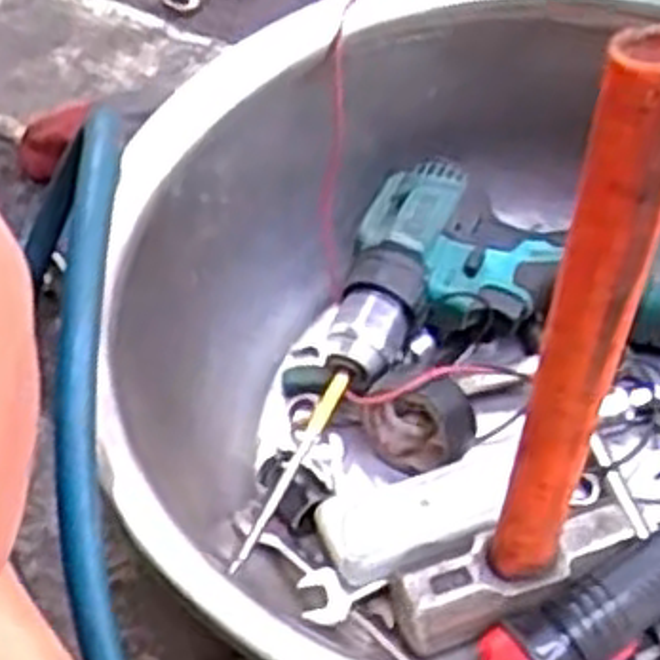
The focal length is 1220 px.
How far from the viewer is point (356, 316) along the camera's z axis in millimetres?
629

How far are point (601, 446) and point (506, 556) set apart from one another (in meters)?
0.11

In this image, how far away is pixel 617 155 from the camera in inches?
14.34

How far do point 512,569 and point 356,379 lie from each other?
13.8 centimetres

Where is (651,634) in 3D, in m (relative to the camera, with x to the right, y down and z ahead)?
(0.150, 0.142, 0.551)

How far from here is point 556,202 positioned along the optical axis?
69.5 cm

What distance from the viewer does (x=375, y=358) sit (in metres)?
0.63

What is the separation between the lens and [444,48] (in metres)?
0.67

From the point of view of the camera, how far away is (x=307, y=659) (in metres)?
0.44

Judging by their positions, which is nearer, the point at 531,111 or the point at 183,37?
the point at 531,111

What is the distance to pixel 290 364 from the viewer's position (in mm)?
679

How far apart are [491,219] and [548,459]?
0.23 metres

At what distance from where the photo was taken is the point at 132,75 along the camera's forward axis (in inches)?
33.34

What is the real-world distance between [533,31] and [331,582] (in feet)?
1.04

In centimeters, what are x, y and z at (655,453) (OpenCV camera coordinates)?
(17.1, 6.5, 62.7)

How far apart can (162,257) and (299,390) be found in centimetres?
10.6

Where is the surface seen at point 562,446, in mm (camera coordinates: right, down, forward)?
(91, 46, 472)

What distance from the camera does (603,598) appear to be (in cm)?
54.1

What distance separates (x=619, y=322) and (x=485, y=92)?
0.29 meters

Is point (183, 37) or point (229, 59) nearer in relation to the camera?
point (229, 59)
